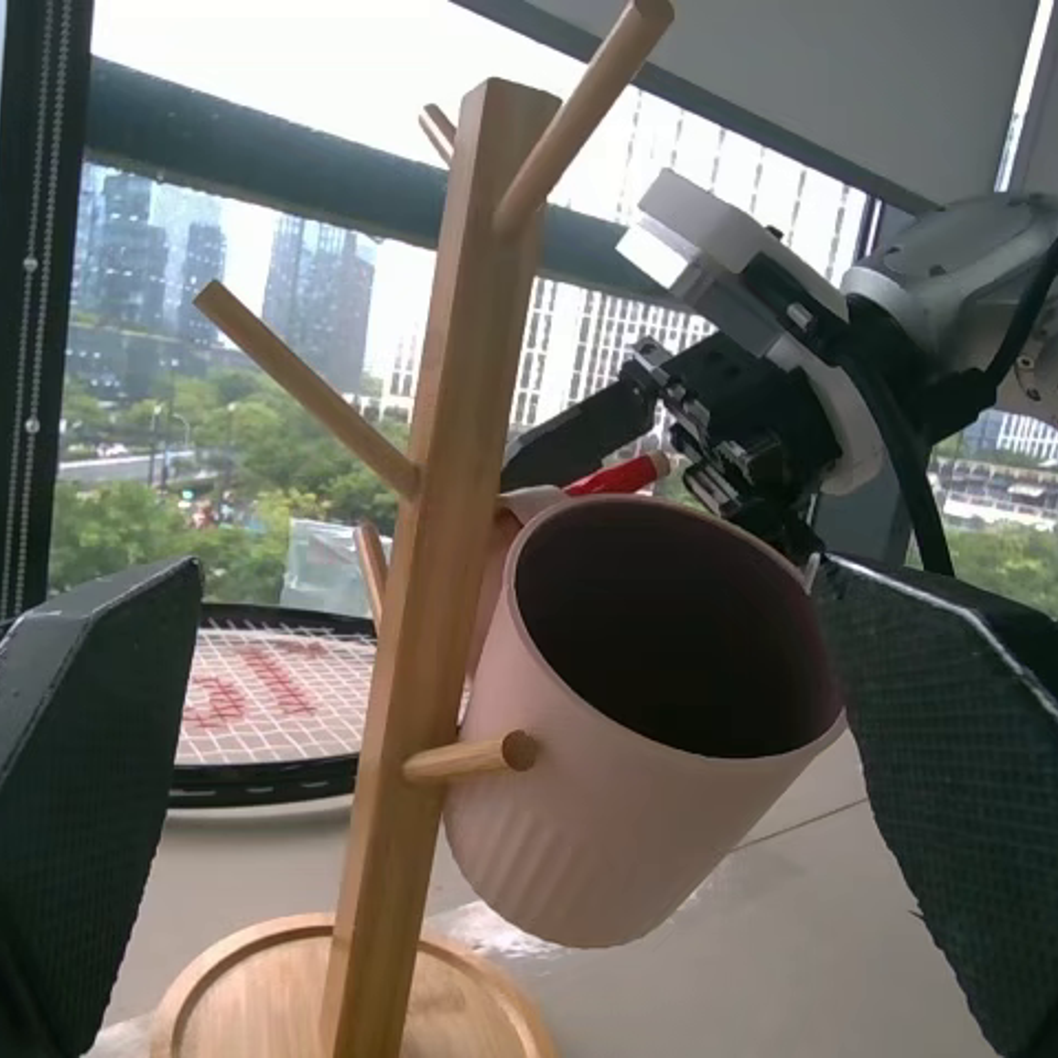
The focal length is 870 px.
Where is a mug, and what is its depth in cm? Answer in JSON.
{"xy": [638, 765], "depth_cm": 16.3}
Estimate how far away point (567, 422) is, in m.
0.280
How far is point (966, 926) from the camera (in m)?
0.073
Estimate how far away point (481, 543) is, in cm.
21.3
